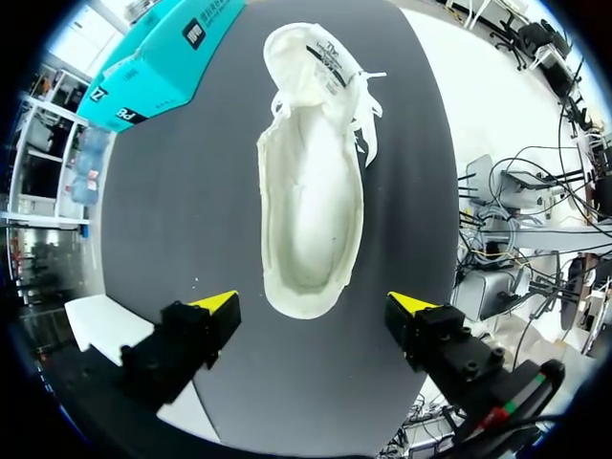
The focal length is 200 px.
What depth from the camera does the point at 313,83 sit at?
12.0cm

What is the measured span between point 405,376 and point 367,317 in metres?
0.134

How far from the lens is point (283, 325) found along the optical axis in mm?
229

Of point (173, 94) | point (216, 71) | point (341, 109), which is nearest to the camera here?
point (341, 109)

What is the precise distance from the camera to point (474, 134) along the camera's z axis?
89.4cm

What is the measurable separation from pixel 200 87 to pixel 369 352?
50.0 cm

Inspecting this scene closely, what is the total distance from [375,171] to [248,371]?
33.3 centimetres

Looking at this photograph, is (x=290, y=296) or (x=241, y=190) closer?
(x=290, y=296)

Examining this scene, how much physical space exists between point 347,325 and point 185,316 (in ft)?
0.671

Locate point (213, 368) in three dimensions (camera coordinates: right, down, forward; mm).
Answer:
(-163, 240, 236)

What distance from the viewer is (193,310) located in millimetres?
70

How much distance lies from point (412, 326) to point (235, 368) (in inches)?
11.39

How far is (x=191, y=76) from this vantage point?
23.1 cm

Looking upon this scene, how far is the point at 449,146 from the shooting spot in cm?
21.9

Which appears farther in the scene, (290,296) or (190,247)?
(190,247)

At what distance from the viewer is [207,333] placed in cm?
6.9

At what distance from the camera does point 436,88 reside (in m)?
0.222

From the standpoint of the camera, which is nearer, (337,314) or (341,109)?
(341,109)

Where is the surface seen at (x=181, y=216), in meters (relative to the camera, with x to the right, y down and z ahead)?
(-0.191, -0.009, 0.248)

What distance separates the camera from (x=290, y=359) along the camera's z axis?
0.227 m

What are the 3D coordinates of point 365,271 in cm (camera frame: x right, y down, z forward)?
(6.1, 5.6, 22.3)

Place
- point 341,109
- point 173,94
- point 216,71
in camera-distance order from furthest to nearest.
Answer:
point 216,71, point 173,94, point 341,109

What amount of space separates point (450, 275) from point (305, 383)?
253mm
